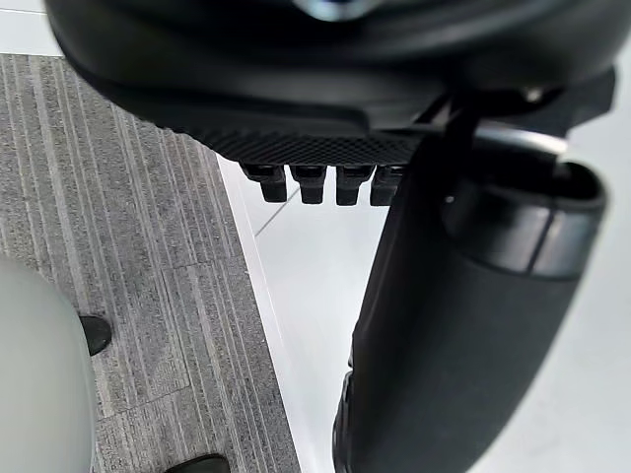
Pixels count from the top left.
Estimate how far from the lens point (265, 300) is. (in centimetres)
54.9 cm or so.

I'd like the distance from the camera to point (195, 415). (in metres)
The camera is 0.511 m from point (195, 415).

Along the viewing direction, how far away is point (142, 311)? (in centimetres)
It's 50.7 cm away.

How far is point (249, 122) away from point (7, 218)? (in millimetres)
625 mm

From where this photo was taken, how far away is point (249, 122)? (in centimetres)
About 5.7 cm.

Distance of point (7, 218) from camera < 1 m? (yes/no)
Yes.

